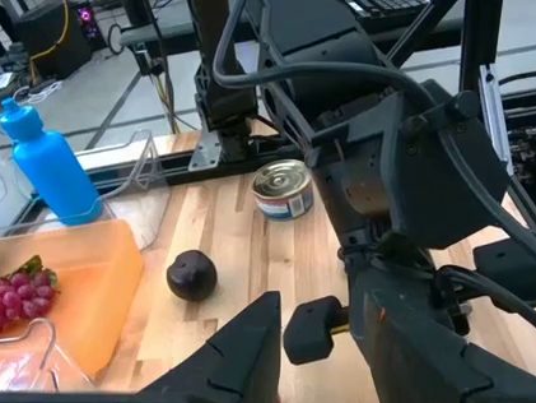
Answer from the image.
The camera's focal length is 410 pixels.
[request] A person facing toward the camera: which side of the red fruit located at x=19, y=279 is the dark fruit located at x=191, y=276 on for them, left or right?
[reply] left
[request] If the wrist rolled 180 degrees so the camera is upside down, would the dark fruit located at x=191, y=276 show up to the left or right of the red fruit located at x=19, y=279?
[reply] left
